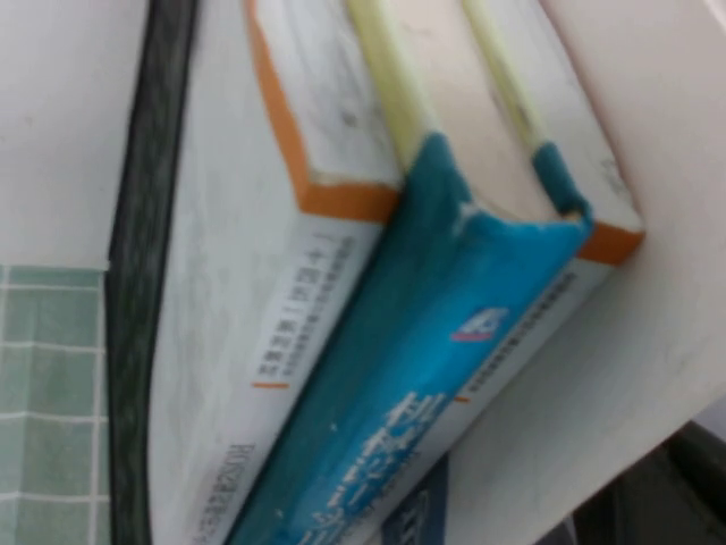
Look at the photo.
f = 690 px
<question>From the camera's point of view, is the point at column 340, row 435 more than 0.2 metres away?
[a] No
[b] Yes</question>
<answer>a</answer>
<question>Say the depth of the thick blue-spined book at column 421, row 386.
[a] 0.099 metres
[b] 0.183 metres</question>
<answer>a</answer>
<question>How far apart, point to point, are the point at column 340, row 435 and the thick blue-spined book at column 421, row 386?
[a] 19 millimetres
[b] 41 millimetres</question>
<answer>a</answer>
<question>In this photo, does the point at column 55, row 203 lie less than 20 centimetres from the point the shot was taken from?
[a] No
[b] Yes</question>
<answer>a</answer>
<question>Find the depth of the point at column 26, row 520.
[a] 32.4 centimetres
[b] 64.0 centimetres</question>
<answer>a</answer>
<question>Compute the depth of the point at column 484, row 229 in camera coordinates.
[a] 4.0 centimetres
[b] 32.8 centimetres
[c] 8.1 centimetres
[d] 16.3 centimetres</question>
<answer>c</answer>
